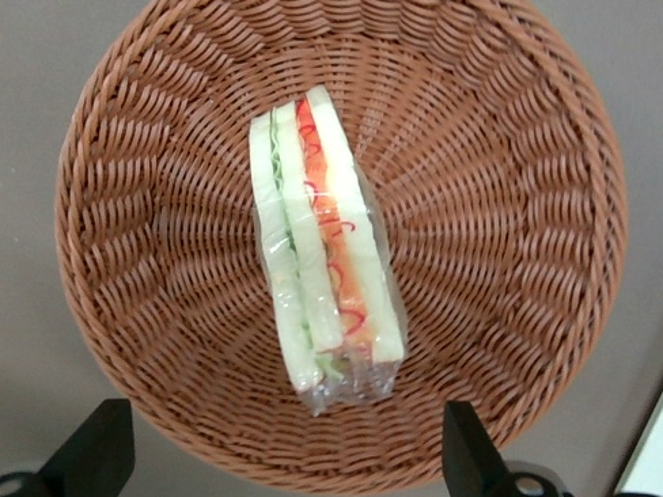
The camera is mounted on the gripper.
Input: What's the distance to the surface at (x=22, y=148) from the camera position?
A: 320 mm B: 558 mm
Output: A
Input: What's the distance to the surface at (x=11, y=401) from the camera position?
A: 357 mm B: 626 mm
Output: A
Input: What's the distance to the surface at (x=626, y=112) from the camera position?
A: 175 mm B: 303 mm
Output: B
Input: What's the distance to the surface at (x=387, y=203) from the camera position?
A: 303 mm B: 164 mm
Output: A
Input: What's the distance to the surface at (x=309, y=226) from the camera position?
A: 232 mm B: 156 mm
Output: A
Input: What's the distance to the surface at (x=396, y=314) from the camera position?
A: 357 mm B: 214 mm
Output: B
